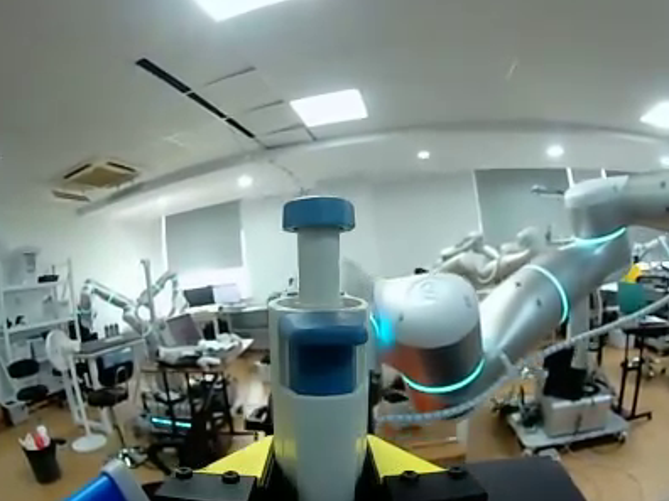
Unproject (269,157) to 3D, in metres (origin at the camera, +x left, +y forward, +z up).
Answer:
(0.711, 3.894, 1.056)

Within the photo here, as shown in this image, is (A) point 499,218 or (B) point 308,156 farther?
(A) point 499,218

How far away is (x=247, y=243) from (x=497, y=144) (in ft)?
13.033

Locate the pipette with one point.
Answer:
(318, 442)

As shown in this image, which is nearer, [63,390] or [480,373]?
[480,373]

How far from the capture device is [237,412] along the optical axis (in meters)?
2.871

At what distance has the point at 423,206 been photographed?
201.09 inches

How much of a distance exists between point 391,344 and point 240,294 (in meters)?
5.522

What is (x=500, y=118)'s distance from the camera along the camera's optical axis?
131.08 inches

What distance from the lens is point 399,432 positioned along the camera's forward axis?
2.223 metres

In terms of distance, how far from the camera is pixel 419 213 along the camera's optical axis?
5109mm

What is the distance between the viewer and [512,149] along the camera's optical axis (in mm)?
4050

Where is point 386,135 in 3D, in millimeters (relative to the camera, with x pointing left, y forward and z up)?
(-545, 3643, 1225)

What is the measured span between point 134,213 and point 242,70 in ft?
13.631

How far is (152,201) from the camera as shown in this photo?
4.906m

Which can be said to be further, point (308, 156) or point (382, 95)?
point (308, 156)

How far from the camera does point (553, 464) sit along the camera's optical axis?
52.1cm

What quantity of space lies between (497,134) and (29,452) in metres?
4.985
